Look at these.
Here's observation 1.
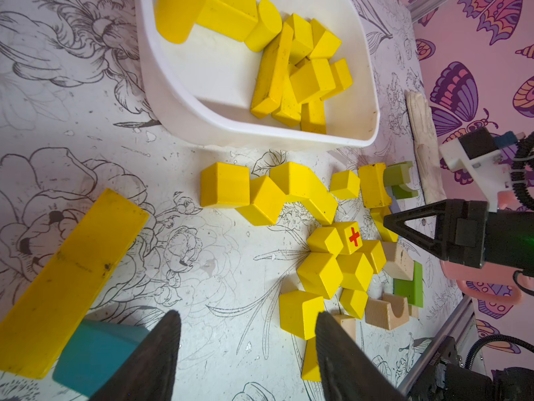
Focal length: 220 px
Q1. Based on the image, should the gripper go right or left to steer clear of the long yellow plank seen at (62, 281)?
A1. right

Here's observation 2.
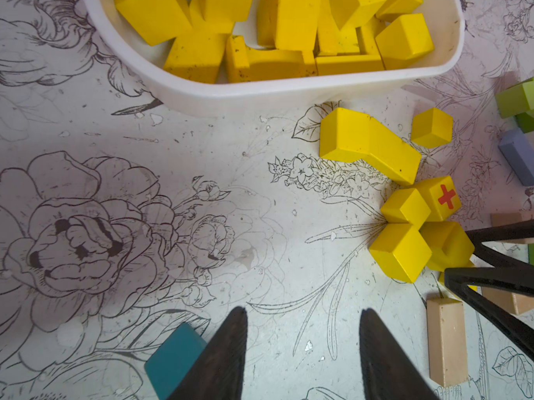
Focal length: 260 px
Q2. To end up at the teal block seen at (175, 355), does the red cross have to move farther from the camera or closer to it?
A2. closer

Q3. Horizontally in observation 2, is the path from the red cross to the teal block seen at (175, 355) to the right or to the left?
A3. left

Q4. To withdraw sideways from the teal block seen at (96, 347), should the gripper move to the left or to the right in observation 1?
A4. right

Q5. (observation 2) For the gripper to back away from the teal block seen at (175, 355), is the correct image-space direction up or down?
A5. up

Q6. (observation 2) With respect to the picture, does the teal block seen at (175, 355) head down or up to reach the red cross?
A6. up

